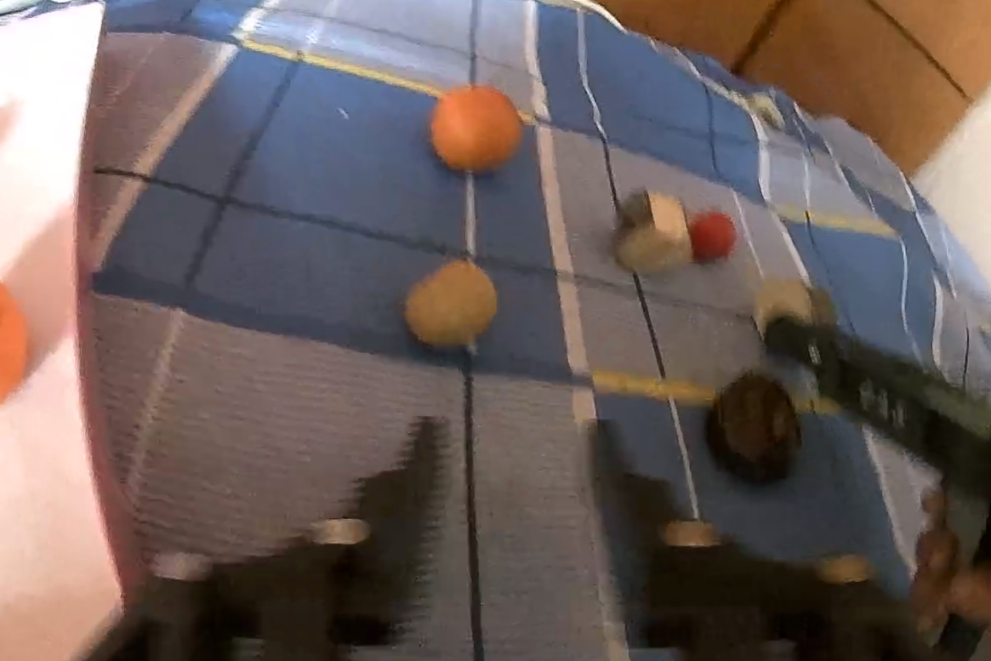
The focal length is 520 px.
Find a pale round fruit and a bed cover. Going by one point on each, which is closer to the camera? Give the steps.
Pale round fruit: at (451, 305), depth ≈ 15.2 cm
Bed cover: at (270, 198), depth ≈ 17.3 cm
Depths: 15.2 < 17.3
Answer: pale round fruit
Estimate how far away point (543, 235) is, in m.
0.22
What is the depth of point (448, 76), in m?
0.26
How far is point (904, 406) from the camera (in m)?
0.12
